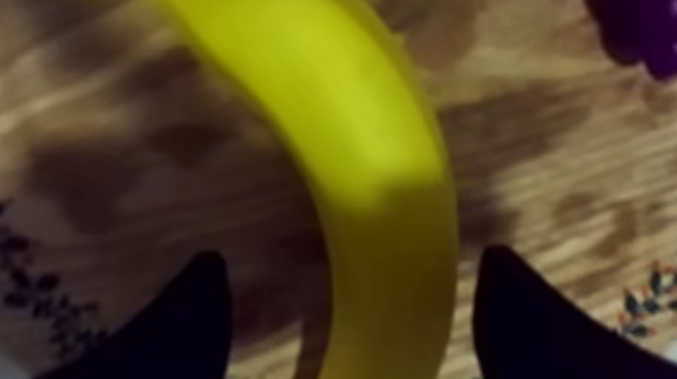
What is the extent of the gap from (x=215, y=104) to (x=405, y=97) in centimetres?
5.5

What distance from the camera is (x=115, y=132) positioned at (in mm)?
163

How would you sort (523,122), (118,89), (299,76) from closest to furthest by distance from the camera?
(299,76), (118,89), (523,122)

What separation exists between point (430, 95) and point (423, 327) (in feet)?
0.207

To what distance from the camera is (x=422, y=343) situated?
15.8 cm

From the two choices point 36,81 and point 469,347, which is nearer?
point 36,81

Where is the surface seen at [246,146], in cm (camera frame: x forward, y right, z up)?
(17.3, -2.5, 1.2)

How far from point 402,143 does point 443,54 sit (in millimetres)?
43

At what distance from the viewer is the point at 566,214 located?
194mm

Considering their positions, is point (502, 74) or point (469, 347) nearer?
point (502, 74)

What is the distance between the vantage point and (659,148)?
0.627ft

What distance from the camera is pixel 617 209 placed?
19.5cm

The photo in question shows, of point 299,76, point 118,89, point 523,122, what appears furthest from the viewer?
point 523,122

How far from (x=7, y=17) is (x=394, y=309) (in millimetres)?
124

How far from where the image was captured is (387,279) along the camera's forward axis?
0.149 meters

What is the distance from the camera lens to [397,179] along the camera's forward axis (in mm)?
141

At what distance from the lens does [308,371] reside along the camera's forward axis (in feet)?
0.644

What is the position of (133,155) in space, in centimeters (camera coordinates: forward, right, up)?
(16.7, -5.6, 0.9)

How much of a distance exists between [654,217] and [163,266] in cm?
15.9

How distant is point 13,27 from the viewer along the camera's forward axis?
0.146 m

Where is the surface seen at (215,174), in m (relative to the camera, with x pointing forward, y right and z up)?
(0.174, -0.034, 0.004)

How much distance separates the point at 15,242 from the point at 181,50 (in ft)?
0.239

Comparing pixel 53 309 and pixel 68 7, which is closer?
pixel 68 7
